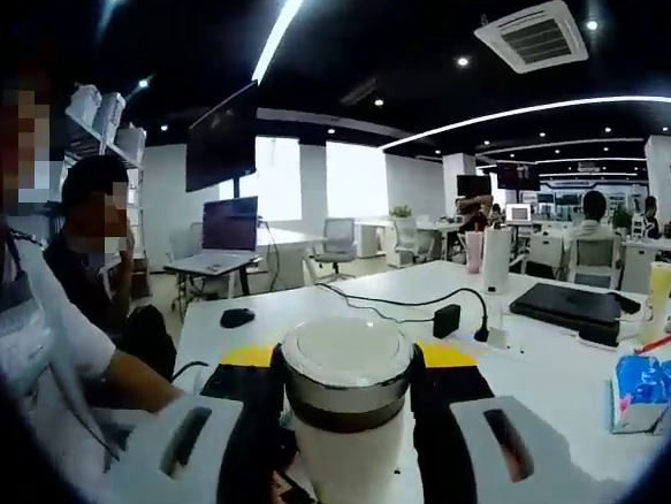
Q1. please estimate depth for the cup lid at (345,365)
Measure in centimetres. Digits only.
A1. 9

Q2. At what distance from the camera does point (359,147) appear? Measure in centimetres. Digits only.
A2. 542

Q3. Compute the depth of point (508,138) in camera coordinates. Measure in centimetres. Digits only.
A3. 395

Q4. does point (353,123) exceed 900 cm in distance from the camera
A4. no

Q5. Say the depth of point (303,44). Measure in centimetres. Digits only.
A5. 194

